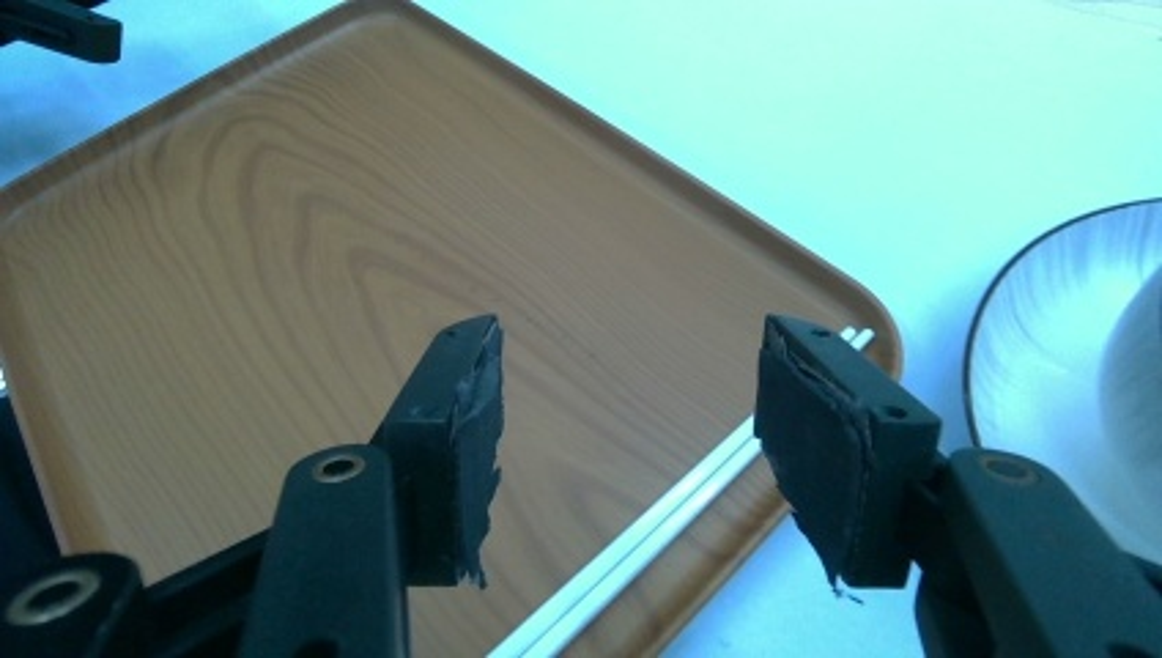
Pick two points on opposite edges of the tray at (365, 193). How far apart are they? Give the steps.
True size ≈ 27.0 cm
Edge pixels: (64, 545), (642, 148)
Size in pixels = √((642 − 64)² + (545 − 148)²) = 701 px
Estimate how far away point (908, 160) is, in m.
0.262
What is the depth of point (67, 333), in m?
0.264
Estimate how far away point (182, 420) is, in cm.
23.3
